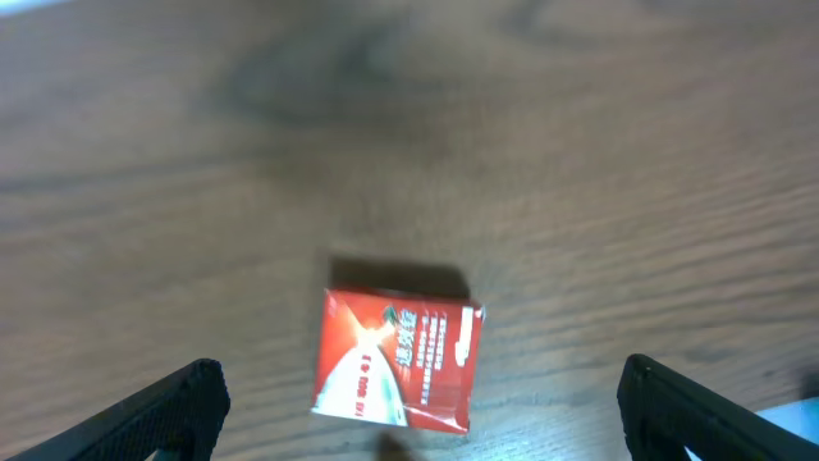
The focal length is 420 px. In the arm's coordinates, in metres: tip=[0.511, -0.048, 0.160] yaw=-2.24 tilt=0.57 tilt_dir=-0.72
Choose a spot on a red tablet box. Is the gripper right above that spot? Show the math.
Red tablet box: at (399, 339)
Spot straight below the gripper: (402, 320)
Gap right in the image ≈ -0.001 m
Gap up in the image ≈ -0.010 m
Image right, in the arm's axes = (cos(yaw), sin(yaw)) = (cos(-2.24), sin(-2.24)) = (-0.620, -0.784)
Image up, in the arm's axes = (-sin(yaw), cos(yaw)) = (0.784, -0.620)
Move = gap right × image right + gap up × image up = -0.001 × (-0.620, -0.784) + (-0.010) × (0.784, -0.620) = (-0.007, 0.007) m
New position = tip + move = (0.511, -0.048) + (-0.007, 0.007) = (0.504, -0.041) m
Length of the move = √((-0.007)² + 0.007²) = 0.010 m
Lined up (within 0.02 m)? 0.010 < 0.02, so yes
